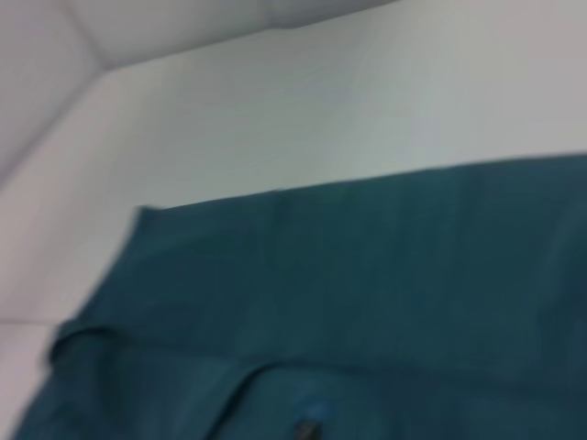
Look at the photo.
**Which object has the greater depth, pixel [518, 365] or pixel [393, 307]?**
Pixel [393, 307] is the more distant one.

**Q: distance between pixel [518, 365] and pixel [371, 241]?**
Just about 16.0 cm.

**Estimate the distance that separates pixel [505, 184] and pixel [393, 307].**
They're about 14.3 cm apart.

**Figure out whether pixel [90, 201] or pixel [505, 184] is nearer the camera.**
Pixel [505, 184] sits closer.

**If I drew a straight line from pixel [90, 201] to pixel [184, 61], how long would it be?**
It comes to 35.2 cm.

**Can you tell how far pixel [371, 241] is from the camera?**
The camera is 46.4 cm from pixel [371, 241].

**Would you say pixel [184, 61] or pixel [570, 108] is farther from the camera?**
The farther one is pixel [184, 61].

